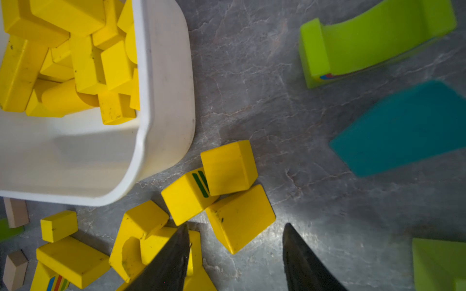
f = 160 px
Operator: What's the along-axis gap between the gripper tips and the yellow block at (239, 218) in cm? Answer in JSON.
Robot: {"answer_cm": 2.0}
Operator: lateral delta fingertips to the yellow block at (239, 218)
Answer in cm. Answer in JSON. Positive means right.
Robot: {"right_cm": 0.4}
